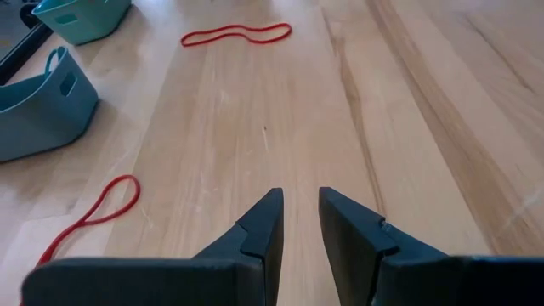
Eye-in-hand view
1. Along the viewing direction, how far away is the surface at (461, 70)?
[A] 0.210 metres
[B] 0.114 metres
A
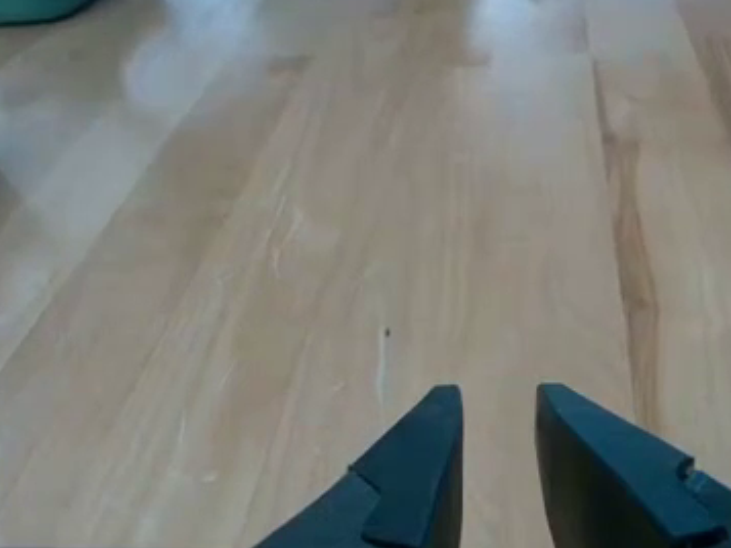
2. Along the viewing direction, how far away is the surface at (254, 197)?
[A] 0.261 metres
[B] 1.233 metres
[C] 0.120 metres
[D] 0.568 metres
A
